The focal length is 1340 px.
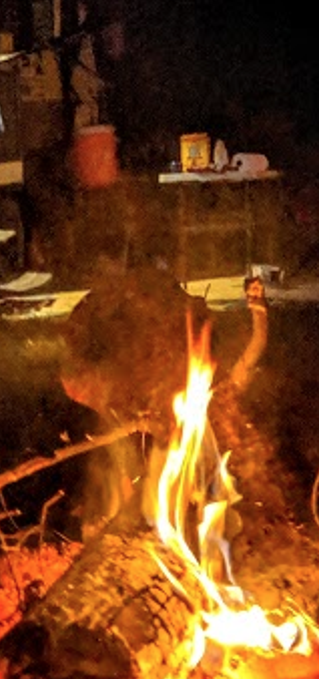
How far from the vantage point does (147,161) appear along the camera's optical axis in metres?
11.1

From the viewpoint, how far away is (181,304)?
3843 mm

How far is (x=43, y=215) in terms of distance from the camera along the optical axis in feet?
30.9

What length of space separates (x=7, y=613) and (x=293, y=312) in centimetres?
469

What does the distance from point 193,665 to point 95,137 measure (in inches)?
284

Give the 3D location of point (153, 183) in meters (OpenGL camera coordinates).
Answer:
(-0.04, 1.06, -9.06)

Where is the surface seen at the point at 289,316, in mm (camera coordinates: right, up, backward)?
(765, 137, -7861)

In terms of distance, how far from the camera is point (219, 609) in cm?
319

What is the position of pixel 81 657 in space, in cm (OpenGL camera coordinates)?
(-17, -67, -295)

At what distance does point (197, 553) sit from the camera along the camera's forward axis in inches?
132

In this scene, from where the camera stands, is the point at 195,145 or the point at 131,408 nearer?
the point at 131,408

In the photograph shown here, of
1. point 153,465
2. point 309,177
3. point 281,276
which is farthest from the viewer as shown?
point 309,177

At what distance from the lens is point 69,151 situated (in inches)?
387

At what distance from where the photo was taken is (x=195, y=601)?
3179mm

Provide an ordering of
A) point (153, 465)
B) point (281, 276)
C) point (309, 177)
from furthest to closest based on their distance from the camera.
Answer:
1. point (309, 177)
2. point (281, 276)
3. point (153, 465)

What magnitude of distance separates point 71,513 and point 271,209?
554cm

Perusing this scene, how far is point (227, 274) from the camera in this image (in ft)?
30.2

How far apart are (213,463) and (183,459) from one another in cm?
15

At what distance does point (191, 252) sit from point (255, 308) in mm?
5230

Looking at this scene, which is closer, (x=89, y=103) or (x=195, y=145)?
(x=195, y=145)

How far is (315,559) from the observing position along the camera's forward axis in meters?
3.65

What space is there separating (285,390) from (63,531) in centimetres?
200

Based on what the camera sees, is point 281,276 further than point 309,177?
No
